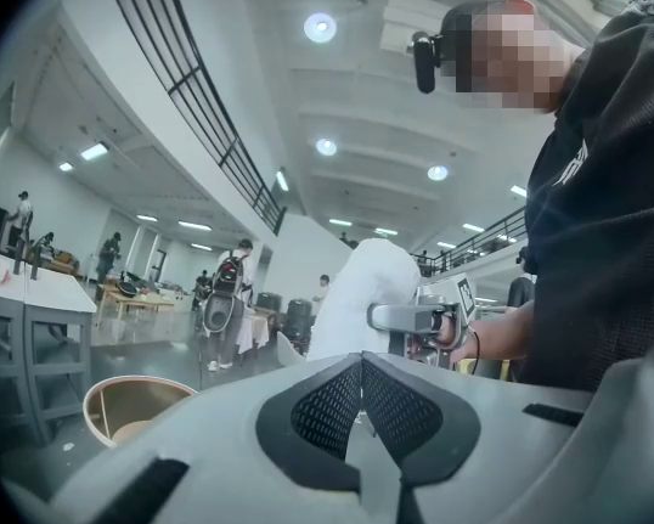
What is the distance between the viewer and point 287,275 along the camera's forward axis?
17.991ft

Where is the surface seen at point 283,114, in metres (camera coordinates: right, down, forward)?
(-1.363, -4.212, 4.481)

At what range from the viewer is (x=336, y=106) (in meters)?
4.469

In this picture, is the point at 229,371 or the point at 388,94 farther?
the point at 388,94

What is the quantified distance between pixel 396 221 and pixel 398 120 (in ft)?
16.532

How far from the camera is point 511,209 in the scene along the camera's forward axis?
16.085 feet

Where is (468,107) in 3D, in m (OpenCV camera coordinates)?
(3.474, -4.045, 3.008)

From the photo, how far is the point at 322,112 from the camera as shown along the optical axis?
4753mm

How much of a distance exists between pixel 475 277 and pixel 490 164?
376.9 cm

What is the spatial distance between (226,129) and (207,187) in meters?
1.277

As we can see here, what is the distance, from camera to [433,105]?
344.6 cm

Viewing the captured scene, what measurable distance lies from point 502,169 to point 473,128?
179.5 cm

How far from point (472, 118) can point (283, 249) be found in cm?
669.7

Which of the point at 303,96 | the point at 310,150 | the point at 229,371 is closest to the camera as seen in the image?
the point at 229,371

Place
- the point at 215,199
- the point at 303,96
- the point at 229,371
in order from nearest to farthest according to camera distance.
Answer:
1. the point at 229,371
2. the point at 215,199
3. the point at 303,96

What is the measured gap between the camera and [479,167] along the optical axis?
4.326 metres

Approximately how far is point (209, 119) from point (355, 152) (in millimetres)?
4785

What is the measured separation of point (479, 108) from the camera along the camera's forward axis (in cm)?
286.7

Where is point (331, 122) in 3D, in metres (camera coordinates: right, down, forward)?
(0.015, -4.432, 5.023)

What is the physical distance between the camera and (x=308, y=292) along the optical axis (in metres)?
5.279

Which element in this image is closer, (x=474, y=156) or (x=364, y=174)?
(x=474, y=156)

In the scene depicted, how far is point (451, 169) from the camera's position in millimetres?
4971

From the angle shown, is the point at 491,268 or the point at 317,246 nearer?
the point at 491,268
